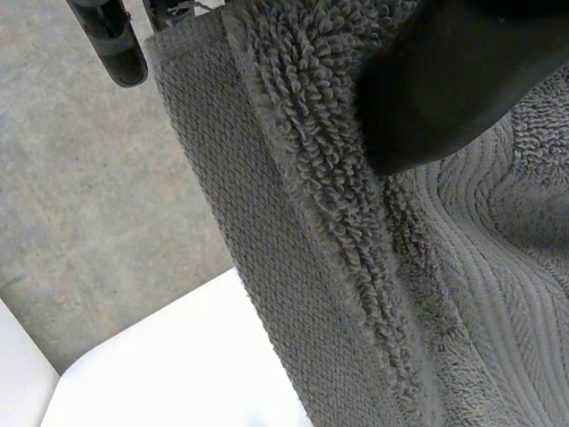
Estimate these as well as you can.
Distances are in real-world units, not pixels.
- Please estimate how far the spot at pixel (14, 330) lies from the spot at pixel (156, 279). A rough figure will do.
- They're about 18 cm apart.
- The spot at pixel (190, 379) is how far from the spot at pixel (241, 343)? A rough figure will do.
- roughly 6 cm
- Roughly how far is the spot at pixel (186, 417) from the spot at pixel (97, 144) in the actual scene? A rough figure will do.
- ~38 cm
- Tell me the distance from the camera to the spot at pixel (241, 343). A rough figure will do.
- Maybe 48 cm.
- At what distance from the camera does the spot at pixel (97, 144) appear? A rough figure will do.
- The camera is 62 cm from the spot at pixel (97, 144).
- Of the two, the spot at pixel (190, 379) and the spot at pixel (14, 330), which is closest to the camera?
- The spot at pixel (190, 379) sits closer.
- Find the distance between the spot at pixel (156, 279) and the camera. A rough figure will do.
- Somewhere near 67 cm.
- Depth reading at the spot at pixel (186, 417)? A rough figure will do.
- Close to 41 cm.
